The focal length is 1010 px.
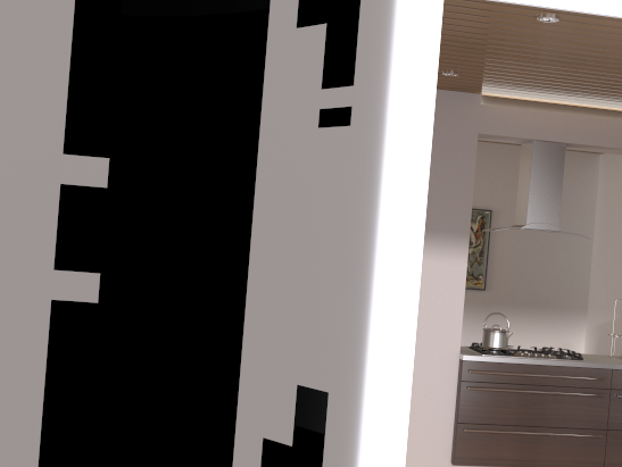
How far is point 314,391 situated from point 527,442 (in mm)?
3993

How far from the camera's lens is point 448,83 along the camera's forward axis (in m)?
6.57

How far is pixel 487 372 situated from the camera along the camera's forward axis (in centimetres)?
679

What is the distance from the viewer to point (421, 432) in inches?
270

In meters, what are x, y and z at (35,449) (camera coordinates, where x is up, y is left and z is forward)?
(-0.67, 0.84, 3.18)

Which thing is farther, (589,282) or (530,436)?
(589,282)

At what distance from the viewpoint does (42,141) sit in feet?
10.4

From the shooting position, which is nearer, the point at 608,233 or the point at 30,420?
the point at 30,420

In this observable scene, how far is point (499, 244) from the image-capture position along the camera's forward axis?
9948 mm

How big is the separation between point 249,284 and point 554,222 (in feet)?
13.9

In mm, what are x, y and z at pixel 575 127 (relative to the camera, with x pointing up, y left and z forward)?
(743, -1860, 6972)

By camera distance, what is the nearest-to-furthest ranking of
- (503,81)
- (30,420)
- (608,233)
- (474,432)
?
1. (30,420)
2. (503,81)
3. (474,432)
4. (608,233)

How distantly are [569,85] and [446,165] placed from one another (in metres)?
1.05

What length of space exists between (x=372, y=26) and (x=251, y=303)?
98 centimetres

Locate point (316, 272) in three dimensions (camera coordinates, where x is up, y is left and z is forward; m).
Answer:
(-0.13, -0.02, 3.28)

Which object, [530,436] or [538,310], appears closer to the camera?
[530,436]

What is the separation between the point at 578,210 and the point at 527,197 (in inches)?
127

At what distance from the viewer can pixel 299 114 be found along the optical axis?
3266mm

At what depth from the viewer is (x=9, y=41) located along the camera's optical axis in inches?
124

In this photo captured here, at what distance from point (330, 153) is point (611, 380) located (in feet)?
14.4

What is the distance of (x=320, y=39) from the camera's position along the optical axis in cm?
327

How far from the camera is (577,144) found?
23.1 ft

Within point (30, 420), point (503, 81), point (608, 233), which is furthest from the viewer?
point (608, 233)
